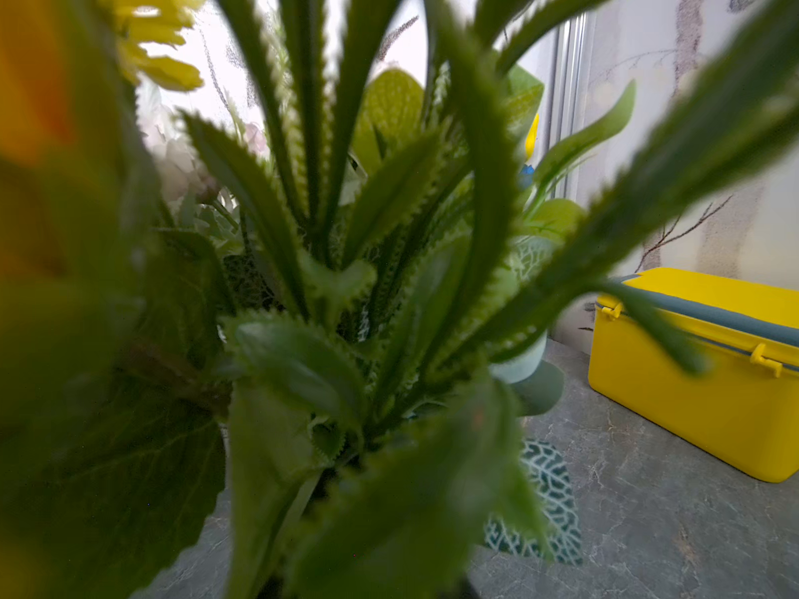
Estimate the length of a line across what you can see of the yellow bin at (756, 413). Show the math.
Physical size ≈ 20.6 cm
Opposite edges: (701, 448), (732, 279)
Size in the image = √((732 - 701)² + (448 - 279)²) = 172 px
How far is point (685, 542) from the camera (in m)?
0.295
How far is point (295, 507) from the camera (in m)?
0.067
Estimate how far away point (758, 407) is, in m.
0.336
